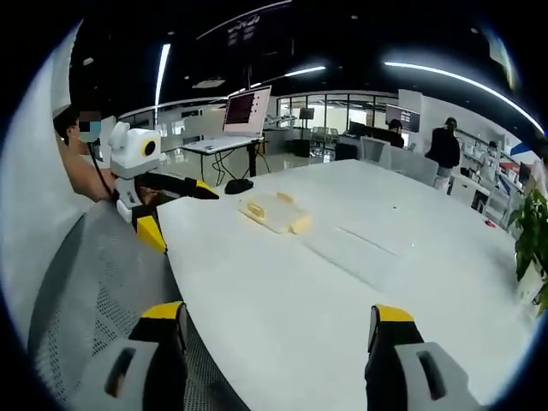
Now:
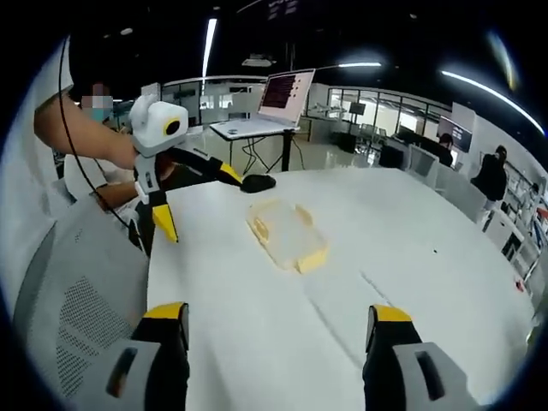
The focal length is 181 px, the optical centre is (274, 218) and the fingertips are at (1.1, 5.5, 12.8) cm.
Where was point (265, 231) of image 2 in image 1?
[261, 211]
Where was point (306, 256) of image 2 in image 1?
[296, 221]
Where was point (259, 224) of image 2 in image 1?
[254, 208]
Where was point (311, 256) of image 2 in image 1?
[300, 220]
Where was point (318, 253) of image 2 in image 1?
[305, 218]
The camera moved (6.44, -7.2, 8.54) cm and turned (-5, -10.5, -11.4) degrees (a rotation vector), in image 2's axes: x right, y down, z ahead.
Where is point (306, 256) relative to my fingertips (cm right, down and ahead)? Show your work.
In image 1: (296, 221)
Lens distortion: small
Without the rotation = (296, 221) rotated by (5, 10.5, 11.4) degrees = (331, 213)
Shift in y = 213 − 256 = -43 px
Pixels from centre = 213 − 218 = -5 px
Depth = (focal length × move down − pixels from centre × move ahead) / shift = (181 × (-7.2) − (-5) × 8.54) / (-43) = (-1303.2 − (-42.7)) / (-43) = -1260.5 / (-43) = 29.3 cm
Right of the camera = (x − centre x) × depth / focal length = (306 − 274) × 29.3 / 181 = 5.2 cm
Down from the camera = (y − centre y) × depth / focal length = (256 − 218) × 29.3 / 181 = 6.2 cm
Offset = (right, down, depth) − fingertips = (5.2, 6.2, 29.3) − (1.1, 5.5, 12.8) = (4.1, 0.7, 16.5) cm
Between the fingers? no
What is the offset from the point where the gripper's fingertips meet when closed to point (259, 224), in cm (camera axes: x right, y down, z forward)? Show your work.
In image 1: (254, 208)
Lens distortion: small
Without the rotation = (254, 208) rotated by (5, 10.5, 11.4) degrees = (291, 192)
Shift in x = 291 − 259 = 32 px
Pixels from centre = 291 − 274 = 17 px
Depth = (focal length × move right − pixels from centre × move ahead) / shift = (181 × 6.44 − 17 × 8.54) / 32 = (1165.64 − 145.18) / 32 = 1020.46 / 32 = 31.9 cm
Right of the camera = (x − centre x) × depth / focal length = (259 − 274) × 31.9 / 181 = -2.6 cm
Down from the camera = (y − centre y) × depth / focal length = (224 − 218) × 31.9 / 181 = 1.1 cm
Offset = (right, down, depth) − fingertips = (-2.6, 1.1, 31.9) − (1.1, 5.5, 12.8) = (-3.7, -4.4, 19.1) cm
Between the fingers? no
